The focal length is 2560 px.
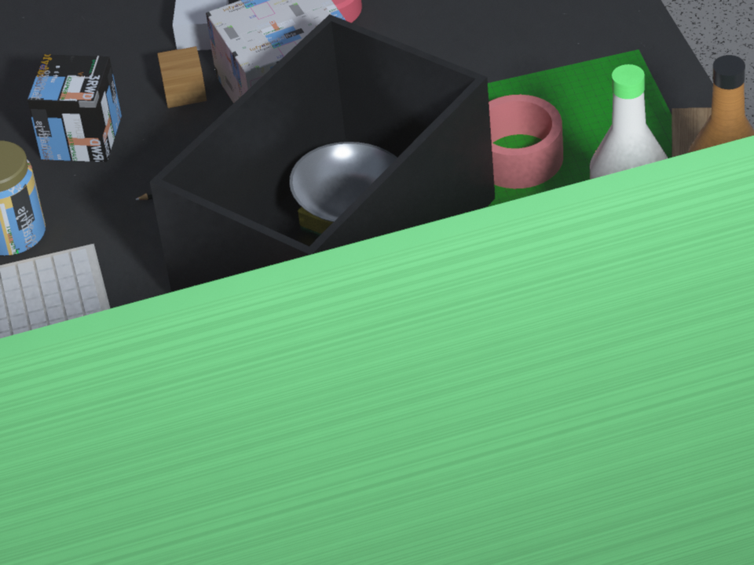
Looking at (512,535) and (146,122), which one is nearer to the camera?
(512,535)

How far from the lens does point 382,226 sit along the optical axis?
2.539 m

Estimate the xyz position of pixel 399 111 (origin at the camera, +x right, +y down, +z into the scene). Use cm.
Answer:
(2.4, -18.1, 271.4)

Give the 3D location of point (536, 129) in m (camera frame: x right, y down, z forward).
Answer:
(0.173, -0.166, 2.777)

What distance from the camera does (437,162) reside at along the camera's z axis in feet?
8.476

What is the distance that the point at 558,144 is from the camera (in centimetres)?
272.3

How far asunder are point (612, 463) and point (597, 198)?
0.322 m

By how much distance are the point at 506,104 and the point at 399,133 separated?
0.121m

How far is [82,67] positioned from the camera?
9.166ft

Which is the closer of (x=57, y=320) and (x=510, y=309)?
(x=510, y=309)

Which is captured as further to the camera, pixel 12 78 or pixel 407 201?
pixel 12 78

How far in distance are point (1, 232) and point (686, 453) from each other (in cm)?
81.5

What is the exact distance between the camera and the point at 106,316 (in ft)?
6.452

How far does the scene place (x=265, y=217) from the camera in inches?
107.34

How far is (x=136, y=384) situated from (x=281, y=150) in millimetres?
733

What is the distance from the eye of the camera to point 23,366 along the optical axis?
77.09 inches

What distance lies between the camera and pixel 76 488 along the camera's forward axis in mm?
2067
